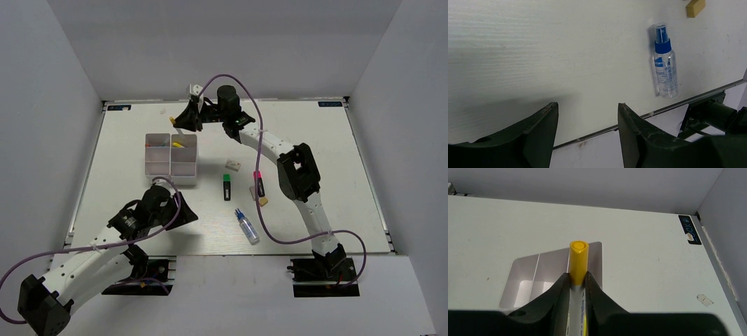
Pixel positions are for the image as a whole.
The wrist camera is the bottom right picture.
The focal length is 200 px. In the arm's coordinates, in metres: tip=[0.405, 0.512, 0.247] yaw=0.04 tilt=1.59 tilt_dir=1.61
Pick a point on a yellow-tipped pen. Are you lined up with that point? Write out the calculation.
Yellow-tipped pen: at (578, 253)
Where the gripper would land if it went straight down: (577, 277)
Gap right in the picture: about -0.002 m
Gap up in the picture: about 0.000 m
Picture right, in the arm's axes = (cos(yaw), sin(yaw)) = (cos(0.04), sin(0.04)) = (0.999, 0.040)
Picture up, in the arm's axes = (-sin(yaw), cos(yaw)) = (-0.040, 0.999)
Move = gap right * picture right + gap up * picture up = -0.002 * (0.999, 0.040) + 0.000 * (-0.040, 0.999) = (-0.002, 0.000) m
New position = tip + move = (0.405, 0.512) + (-0.002, 0.000) = (0.403, 0.512) m
Distance to move = sqrt((-0.002)^2 + 0.000^2) = 0.002 m
Lined up (within 0.02 m)? 0.002 < 0.02, so yes
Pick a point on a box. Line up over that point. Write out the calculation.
Box: at (525, 278)
Where the gripper would land if it went straight down: (577, 277)
Gap right in the picture: about -0.089 m
Gap up in the picture: about 0.130 m
Picture right, in the arm's axes = (cos(yaw), sin(yaw)) = (cos(0.04), sin(0.04)) = (0.999, 0.040)
Picture up, in the arm's axes = (-sin(yaw), cos(yaw)) = (-0.040, 0.999)
Move = gap right * picture right + gap up * picture up = -0.089 * (0.999, 0.040) + 0.130 * (-0.040, 0.999) = (-0.094, 0.126) m
New position = tip + move = (0.405, 0.512) + (-0.094, 0.126) = (0.311, 0.638) m
Distance to move = sqrt((-0.094)^2 + 0.126^2) = 0.157 m
Lined up already (within 0.02 m)? 0.157 >= 0.02, so no
